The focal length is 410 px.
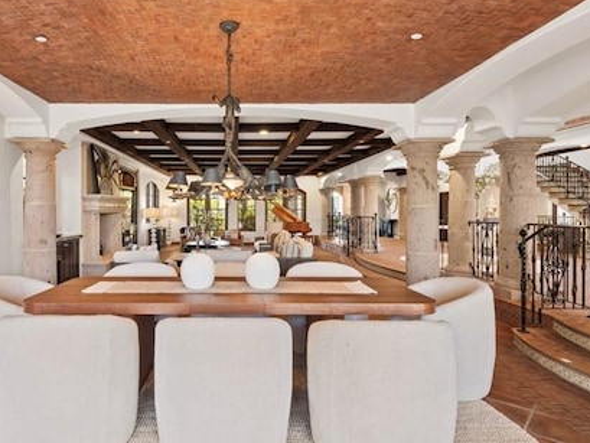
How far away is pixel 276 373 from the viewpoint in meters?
2.01

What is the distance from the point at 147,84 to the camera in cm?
394

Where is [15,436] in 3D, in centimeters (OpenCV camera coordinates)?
(-139, 107, 184)

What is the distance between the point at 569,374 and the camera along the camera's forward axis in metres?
3.68

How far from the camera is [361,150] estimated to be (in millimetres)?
9769

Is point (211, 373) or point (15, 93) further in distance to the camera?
point (15, 93)

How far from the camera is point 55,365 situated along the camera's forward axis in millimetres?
1838

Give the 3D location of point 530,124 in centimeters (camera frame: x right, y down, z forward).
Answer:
(281, -119, 557)

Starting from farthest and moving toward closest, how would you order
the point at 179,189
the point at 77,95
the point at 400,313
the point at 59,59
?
the point at 179,189, the point at 77,95, the point at 59,59, the point at 400,313

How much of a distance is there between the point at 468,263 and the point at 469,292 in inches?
186

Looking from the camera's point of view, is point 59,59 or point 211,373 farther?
point 59,59

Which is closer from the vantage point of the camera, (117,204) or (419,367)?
(419,367)

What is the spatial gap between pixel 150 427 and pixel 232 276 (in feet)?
4.12

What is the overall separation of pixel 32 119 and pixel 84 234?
401cm

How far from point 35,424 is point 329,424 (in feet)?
4.82

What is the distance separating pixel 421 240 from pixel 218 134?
163 inches

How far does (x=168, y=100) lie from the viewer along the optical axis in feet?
14.9

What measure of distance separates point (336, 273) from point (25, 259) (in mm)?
3727

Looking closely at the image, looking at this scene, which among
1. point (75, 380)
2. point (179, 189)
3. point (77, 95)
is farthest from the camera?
point (179, 189)

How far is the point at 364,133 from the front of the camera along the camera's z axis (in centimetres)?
726

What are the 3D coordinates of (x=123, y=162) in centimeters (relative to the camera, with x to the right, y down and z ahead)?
(-484, -166, 1086)

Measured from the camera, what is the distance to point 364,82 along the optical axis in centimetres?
427

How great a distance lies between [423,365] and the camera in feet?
6.68
